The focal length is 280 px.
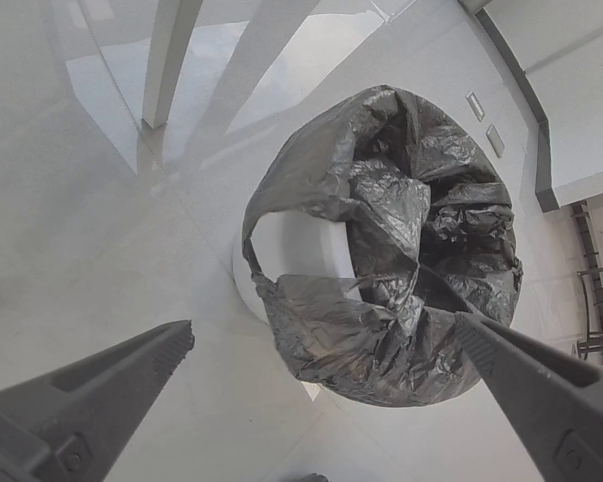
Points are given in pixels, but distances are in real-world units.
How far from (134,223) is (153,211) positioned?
0.026m

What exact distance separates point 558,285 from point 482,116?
1011mm

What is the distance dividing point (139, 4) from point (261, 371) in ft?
1.852

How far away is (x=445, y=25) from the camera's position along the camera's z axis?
0.995 metres

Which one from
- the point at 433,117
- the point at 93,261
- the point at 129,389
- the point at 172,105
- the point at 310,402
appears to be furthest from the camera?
the point at 310,402

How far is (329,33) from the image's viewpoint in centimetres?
51.5

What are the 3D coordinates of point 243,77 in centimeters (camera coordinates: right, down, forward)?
(-9.4, -25.4, 39.0)

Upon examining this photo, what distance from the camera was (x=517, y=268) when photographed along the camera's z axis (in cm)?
23.7

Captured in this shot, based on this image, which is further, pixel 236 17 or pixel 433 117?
pixel 236 17

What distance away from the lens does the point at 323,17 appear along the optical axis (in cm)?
51.6

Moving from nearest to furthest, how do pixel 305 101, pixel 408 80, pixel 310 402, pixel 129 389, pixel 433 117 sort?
1. pixel 129 389
2. pixel 433 117
3. pixel 310 402
4. pixel 305 101
5. pixel 408 80

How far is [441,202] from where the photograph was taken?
0.250 m

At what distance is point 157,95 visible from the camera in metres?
0.247

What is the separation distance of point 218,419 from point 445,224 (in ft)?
1.093

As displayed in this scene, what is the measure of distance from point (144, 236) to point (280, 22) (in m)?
0.470

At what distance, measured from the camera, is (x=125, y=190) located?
29.1 cm

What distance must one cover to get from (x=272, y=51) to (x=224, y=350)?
476 mm

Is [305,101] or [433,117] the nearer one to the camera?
[433,117]

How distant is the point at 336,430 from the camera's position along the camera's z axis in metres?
0.393

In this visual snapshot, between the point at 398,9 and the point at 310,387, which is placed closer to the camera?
the point at 310,387

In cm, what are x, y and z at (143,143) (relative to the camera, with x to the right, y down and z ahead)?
(-19.6, -11.2, 30.5)

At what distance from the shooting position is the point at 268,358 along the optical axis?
14.12 inches

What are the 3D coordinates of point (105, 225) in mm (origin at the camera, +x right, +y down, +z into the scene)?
(-216, -9, 277)
